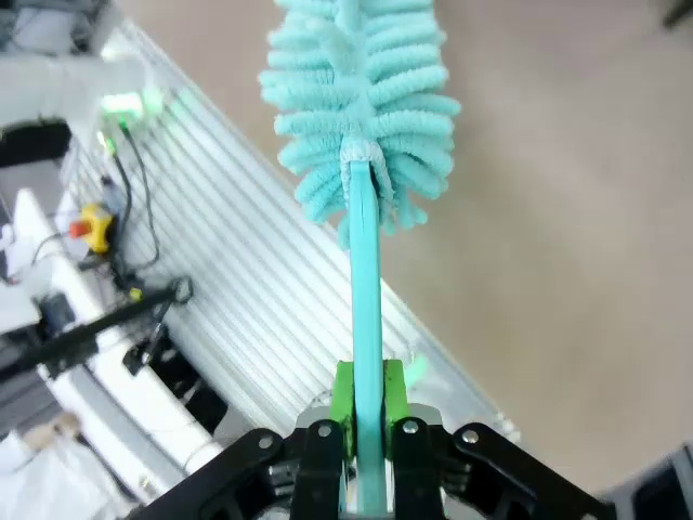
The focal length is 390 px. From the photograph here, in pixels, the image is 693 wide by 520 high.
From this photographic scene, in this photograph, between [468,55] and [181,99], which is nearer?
[468,55]

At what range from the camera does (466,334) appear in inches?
14.69

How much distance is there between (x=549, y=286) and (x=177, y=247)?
0.643 metres

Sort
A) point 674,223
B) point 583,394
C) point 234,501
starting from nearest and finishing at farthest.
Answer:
point 234,501 < point 674,223 < point 583,394

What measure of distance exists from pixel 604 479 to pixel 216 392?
69.7cm

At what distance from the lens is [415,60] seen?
0.439 ft

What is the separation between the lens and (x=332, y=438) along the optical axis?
0.327 ft

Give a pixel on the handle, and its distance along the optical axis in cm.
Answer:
(367, 314), 12.5 cm

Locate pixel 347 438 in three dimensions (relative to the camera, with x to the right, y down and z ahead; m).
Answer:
(0.003, 0.047, 0.106)

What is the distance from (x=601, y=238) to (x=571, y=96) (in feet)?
0.403

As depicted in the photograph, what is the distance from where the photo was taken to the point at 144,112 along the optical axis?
650 millimetres

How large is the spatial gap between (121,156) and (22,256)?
0.374m

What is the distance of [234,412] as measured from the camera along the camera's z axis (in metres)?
0.750

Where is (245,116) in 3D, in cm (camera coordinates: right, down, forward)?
(-10.4, -17.7, 42.3)

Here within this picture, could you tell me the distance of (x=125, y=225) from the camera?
2.451ft

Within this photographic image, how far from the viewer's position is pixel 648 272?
0.270 metres

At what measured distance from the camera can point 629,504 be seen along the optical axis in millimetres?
888

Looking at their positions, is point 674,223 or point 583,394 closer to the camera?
point 674,223
